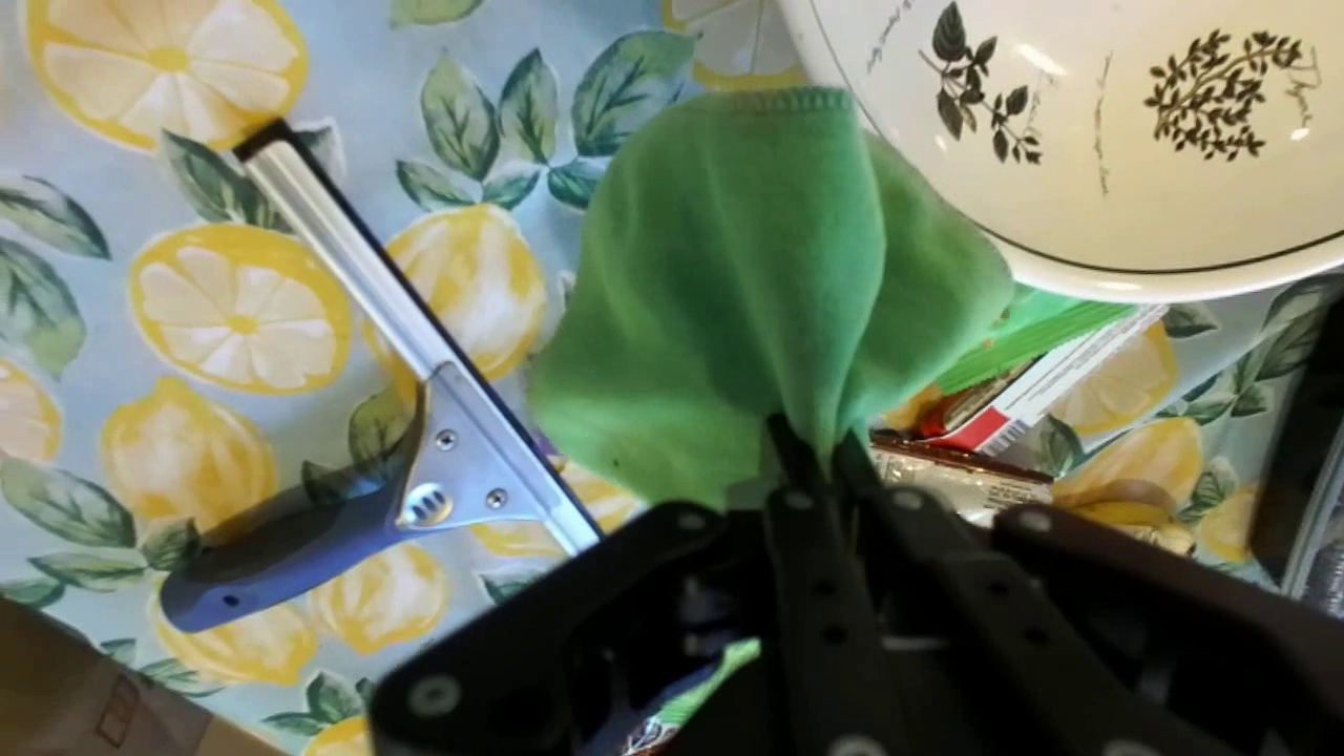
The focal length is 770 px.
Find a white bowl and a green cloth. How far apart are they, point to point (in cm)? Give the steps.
White bowl: at (1136, 213), depth ≈ 27.4 cm
Green cloth: at (791, 287), depth ≈ 15.0 cm
Gap in the image plane ≈ 14.7 cm
Depth gap = 27.4 − 15.0 = 12.4 cm
Straight-line distance = √(gap in the image plane² + depth gap²) = √(14.7² + 12.4²) = 19.2 cm
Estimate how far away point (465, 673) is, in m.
0.089
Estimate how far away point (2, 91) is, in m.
0.241
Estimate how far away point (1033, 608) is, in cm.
9.4
